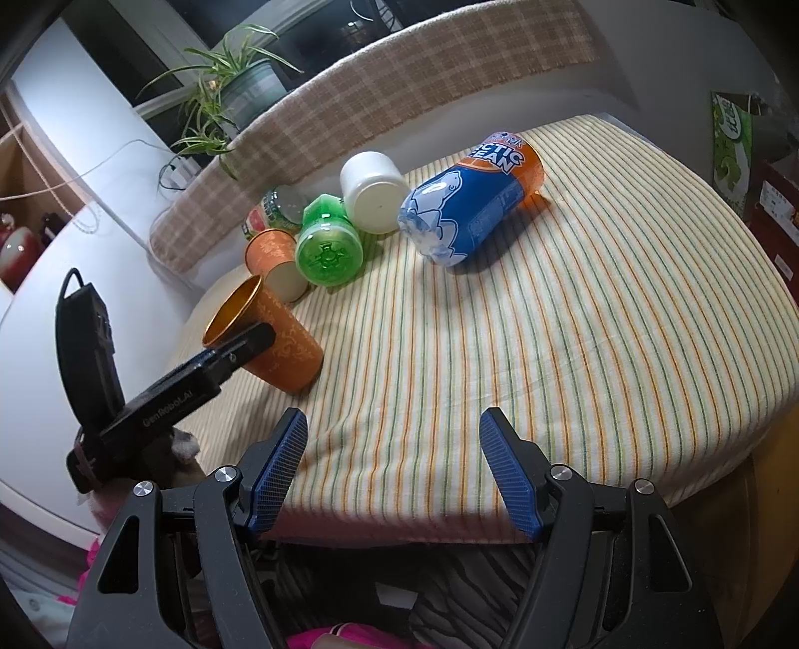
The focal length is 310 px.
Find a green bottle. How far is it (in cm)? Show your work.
Position in the image: (328, 255)
Edges: (295, 257), (354, 228)
Apparent size = sqrt((354 - 295)^2 + (257 - 228)^2) = 66 px
Physical size ≈ 6.1 cm
Distance from the camera = focal length * physical size / apparent size = 310 * 6.1 / 66 = 28.7 cm
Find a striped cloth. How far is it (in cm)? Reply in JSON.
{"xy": [622, 316], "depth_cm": 14.5}
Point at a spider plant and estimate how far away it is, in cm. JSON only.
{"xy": [203, 134], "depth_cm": 33.3}
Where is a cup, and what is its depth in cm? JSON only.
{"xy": [270, 251], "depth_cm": 31.4}
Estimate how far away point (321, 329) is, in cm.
28.0
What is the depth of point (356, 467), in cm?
18.1
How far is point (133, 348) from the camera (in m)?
0.473
